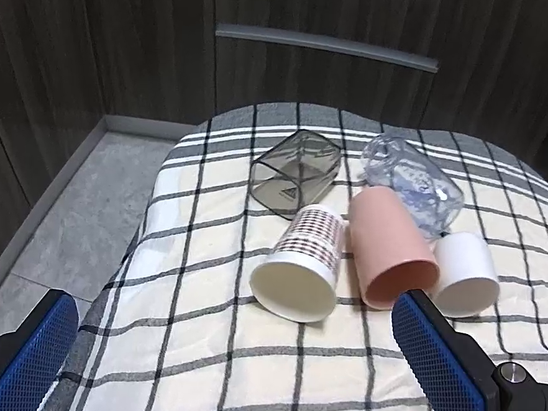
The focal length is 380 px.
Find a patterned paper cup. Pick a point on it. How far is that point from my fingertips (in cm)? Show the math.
Where the fingertips would meet: at (234, 282), depth ≈ 13.1 cm
Patterned paper cup: at (292, 282), depth ≈ 29.4 cm
Ahead = object depth - fingertip depth = 29.4 - 13.1 = 16.3 cm
Right of the fingertips ≈ 4.6 cm
Down from the fingertips ≈ 4.4 cm
Distance = √(ahead² + right² + down²) = √(16.3² + 4.6² + 4.4²) = 17.5 cm
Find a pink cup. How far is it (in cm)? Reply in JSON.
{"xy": [392, 254], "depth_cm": 29.3}
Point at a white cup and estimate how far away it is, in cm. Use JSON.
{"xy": [465, 290], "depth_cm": 28.6}
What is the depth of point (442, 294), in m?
0.296
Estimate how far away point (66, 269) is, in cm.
90.9
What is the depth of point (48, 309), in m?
0.091
